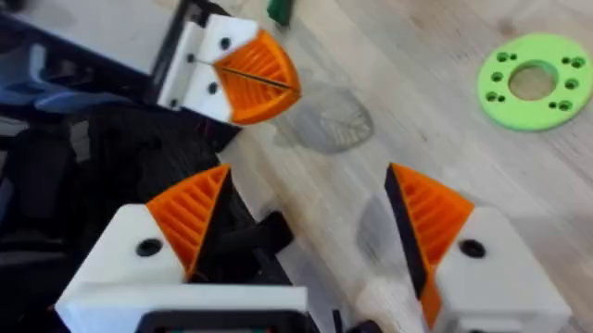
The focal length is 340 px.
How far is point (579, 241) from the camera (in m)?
0.298
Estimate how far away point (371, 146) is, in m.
0.397
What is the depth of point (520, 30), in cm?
33.4
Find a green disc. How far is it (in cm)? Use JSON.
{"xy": [548, 51], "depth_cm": 30.4}
